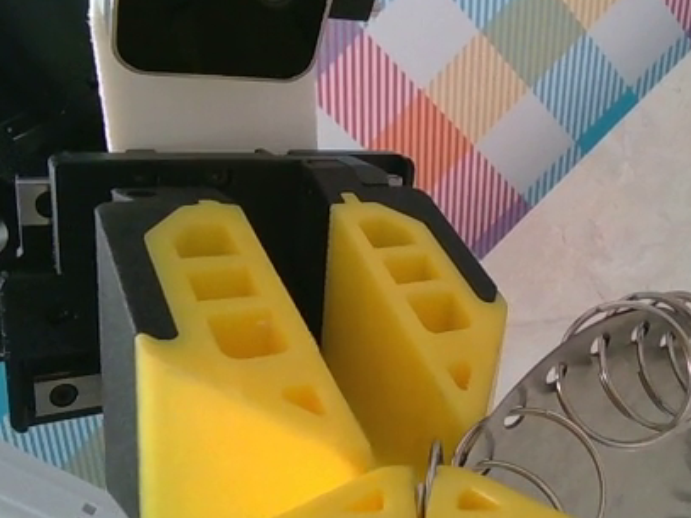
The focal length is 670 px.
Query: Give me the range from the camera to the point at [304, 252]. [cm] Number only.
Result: 15.5
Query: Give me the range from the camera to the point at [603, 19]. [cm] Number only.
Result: 70.5
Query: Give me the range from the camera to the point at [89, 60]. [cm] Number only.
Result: 19.6
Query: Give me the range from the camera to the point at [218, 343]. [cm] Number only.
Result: 10.3
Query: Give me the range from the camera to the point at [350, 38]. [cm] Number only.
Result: 67.8
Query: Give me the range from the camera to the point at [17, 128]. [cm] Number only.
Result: 19.6
